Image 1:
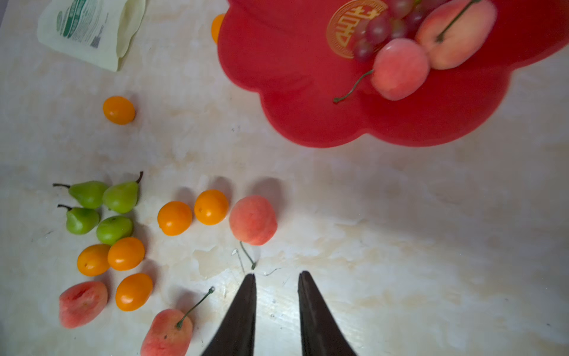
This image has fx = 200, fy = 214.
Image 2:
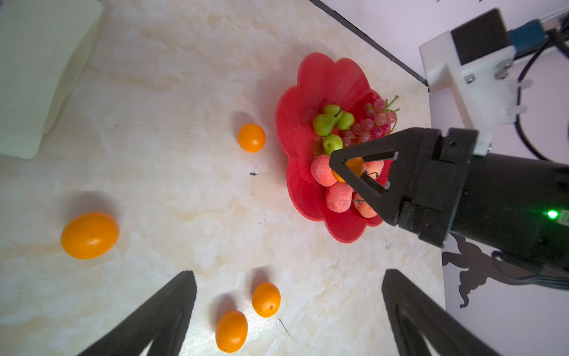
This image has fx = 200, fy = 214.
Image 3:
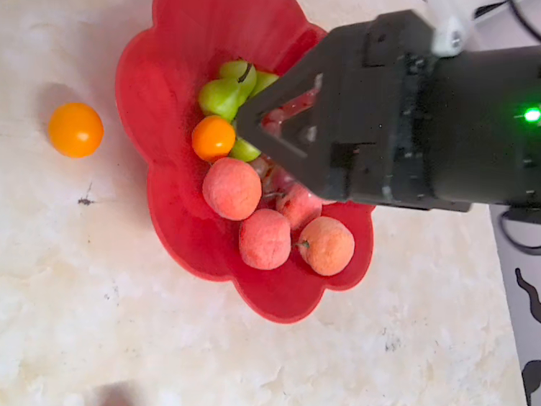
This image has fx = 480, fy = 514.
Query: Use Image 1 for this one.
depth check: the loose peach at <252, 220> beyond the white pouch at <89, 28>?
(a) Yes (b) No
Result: b
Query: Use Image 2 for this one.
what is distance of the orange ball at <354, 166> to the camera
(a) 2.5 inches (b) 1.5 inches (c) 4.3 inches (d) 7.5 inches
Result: d
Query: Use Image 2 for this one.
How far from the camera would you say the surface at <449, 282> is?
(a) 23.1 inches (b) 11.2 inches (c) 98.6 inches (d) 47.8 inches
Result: a
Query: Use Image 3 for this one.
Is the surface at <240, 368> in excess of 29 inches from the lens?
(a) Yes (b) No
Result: b
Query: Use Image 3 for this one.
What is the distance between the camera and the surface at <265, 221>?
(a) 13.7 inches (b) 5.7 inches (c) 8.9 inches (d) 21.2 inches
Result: a
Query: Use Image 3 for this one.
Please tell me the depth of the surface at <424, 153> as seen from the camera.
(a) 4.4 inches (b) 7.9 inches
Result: b
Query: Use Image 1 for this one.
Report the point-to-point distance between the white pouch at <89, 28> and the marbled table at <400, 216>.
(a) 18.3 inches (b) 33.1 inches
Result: a
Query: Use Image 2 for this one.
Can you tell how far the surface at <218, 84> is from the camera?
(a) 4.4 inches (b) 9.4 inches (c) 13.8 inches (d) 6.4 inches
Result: b
